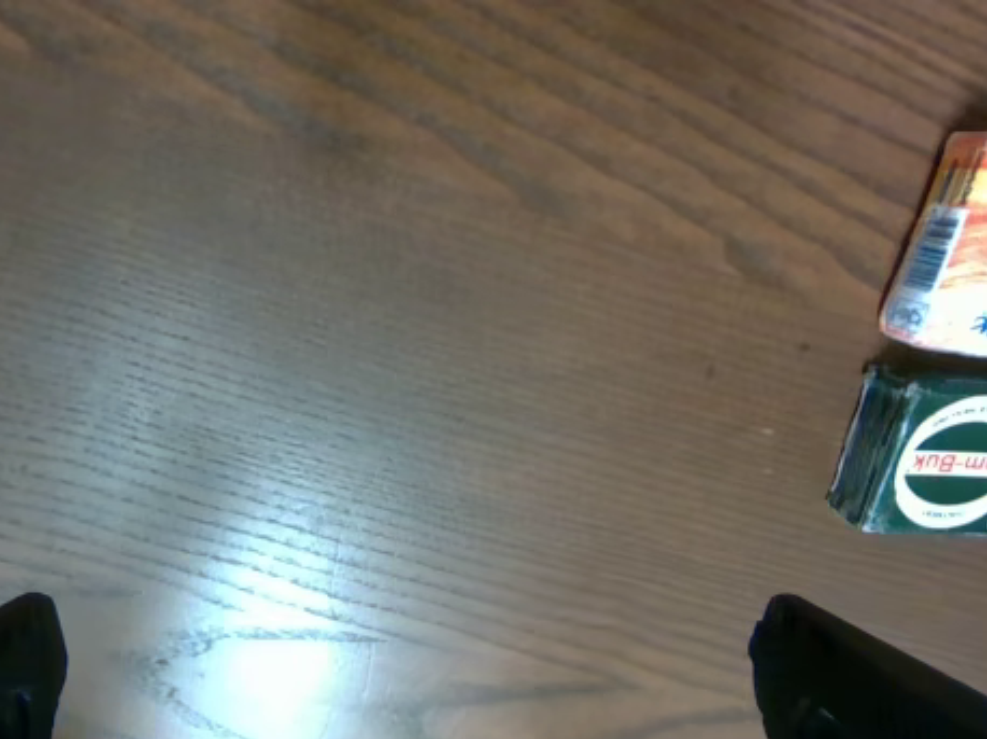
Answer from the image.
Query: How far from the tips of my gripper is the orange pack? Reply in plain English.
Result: The gap from the gripper tips to the orange pack is around 25.7 cm.
